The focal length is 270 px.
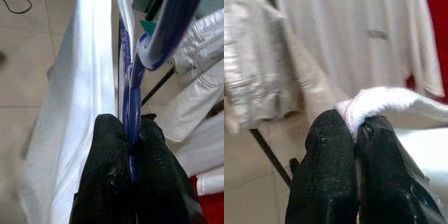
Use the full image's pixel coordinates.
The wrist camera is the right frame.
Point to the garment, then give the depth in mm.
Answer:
[378, 102], 87 mm

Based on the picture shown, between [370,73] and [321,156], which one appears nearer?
[321,156]

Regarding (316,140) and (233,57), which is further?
(233,57)

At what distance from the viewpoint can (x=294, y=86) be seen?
56.3cm

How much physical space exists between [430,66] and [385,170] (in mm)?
492

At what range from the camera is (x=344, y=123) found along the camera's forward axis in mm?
81

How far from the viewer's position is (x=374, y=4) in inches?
20.30

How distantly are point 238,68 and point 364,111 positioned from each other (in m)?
0.434

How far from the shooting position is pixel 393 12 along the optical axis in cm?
50.4

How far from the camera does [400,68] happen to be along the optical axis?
582 mm

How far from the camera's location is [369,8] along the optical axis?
0.527 m

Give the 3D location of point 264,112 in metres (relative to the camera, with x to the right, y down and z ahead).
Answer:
(-0.150, 0.001, 0.554)

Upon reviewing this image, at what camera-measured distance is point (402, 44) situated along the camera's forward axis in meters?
0.538

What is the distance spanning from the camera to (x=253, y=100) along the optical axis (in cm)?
51.6

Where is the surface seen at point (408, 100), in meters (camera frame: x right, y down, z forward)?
(0.024, -0.004, 0.090)

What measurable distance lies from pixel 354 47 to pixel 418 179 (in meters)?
0.567

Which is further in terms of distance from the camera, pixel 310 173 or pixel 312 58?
pixel 312 58

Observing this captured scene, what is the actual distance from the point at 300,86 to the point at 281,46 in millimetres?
101
